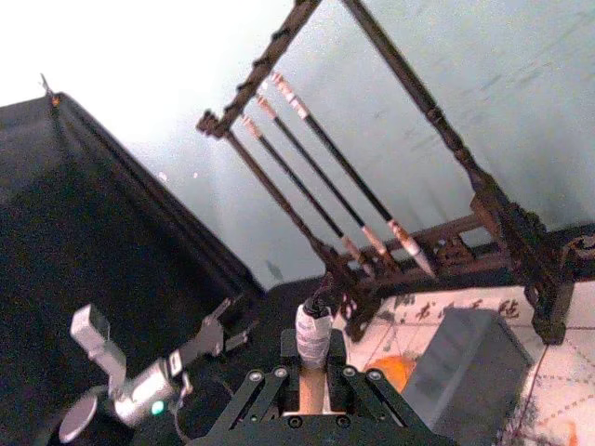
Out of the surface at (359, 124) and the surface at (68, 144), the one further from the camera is the surface at (68, 144).
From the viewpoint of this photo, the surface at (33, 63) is 103.6 cm away.
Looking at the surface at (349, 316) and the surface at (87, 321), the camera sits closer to the surface at (87, 321).
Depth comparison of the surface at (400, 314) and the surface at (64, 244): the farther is the surface at (64, 244).
